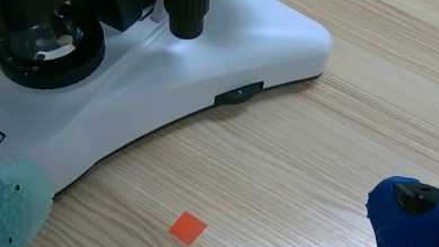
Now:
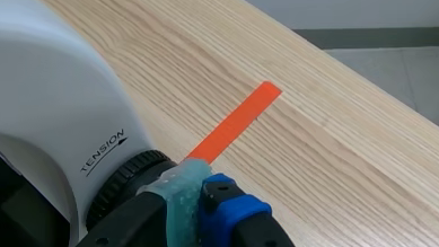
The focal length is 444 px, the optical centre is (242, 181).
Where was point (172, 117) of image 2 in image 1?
out of view
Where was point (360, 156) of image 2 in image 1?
out of view
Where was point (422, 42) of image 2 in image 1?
hidden
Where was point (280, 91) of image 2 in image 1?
out of view
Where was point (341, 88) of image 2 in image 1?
out of view
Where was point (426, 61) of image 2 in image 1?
hidden
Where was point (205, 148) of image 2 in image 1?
out of view
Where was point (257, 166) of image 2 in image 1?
out of view
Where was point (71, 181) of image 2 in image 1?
out of view
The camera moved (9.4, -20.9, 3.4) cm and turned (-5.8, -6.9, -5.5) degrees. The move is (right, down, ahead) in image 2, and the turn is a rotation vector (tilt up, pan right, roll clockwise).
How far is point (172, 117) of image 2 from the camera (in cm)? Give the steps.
Same point in image 1: out of view, so can't triangulate
Depth ≈ 39.6 cm
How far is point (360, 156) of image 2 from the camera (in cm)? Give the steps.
Same point in image 1: out of view, so can't triangulate
Depth ≈ 38.9 cm
